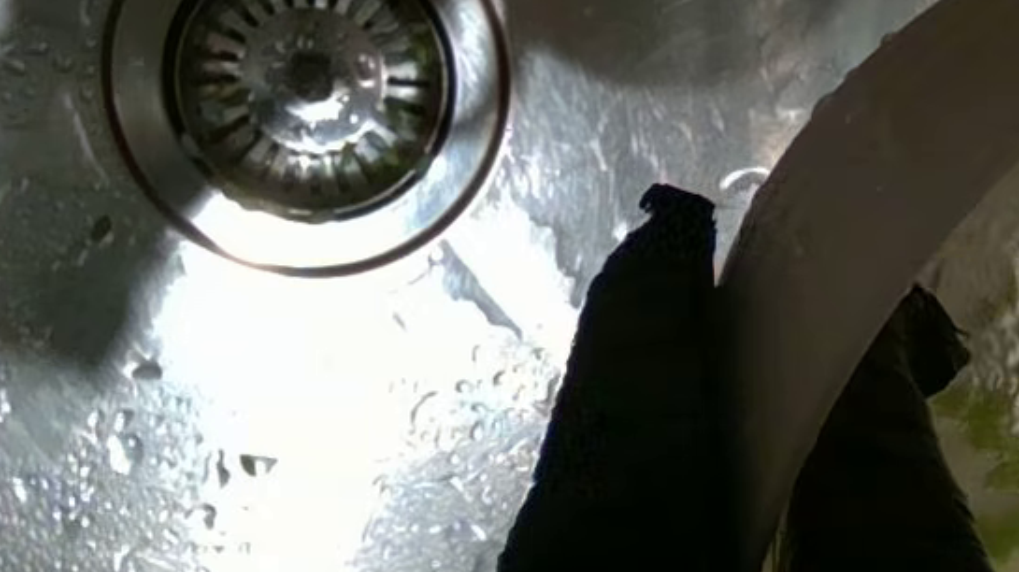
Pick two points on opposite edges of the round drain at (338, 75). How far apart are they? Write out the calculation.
Real size ≈ 12.2 cm
Edge pixels: (105, 75), (503, 75)
Apparent size = 503 - 105 = 398 px
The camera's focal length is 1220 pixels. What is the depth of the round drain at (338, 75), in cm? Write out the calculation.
Depth = focal length · real size / apparent size = 1220 · 12.2 / 398 = 37.4 cm
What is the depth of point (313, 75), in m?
0.382
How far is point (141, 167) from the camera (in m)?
0.377
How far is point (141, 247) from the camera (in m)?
0.383
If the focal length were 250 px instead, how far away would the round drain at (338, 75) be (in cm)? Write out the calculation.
Depth = focal length · real size / apparent size = 250 · 12.2 / 398 = 7.7 cm
